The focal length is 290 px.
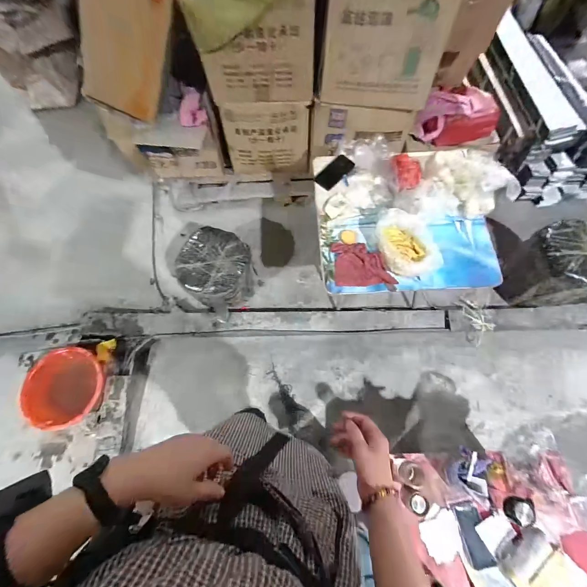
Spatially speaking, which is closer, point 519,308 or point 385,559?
point 385,559

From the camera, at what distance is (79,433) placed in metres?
1.264

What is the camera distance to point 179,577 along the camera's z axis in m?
0.219

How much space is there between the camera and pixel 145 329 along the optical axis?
4.667 feet

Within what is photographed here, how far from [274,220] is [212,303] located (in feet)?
1.922

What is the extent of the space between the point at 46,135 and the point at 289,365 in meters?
2.323

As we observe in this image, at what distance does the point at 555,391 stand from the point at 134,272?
2.194 meters

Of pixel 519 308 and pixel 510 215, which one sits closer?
pixel 519 308

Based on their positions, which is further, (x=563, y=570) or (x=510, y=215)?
(x=510, y=215)

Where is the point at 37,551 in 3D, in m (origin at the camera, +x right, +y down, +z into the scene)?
(-0.216, 0.216, 0.248)

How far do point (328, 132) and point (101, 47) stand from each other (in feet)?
3.123

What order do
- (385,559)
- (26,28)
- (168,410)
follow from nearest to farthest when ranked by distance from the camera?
(385,559) < (168,410) < (26,28)

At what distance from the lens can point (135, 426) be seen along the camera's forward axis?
1.332 metres

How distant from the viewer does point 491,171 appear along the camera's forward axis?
989 millimetres

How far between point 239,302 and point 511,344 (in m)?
1.392

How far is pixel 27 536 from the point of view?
24.7 centimetres

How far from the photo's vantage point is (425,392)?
4.484 ft

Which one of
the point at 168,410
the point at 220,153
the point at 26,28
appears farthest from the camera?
the point at 26,28

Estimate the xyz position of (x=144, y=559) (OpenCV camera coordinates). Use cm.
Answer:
(-13.5, 24.0, 26.6)

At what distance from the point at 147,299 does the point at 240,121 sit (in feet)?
3.353

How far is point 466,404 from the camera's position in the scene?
1.274 m

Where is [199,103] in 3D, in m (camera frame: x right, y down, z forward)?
(-0.414, -0.838, 1.290)

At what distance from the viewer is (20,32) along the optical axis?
1661 millimetres
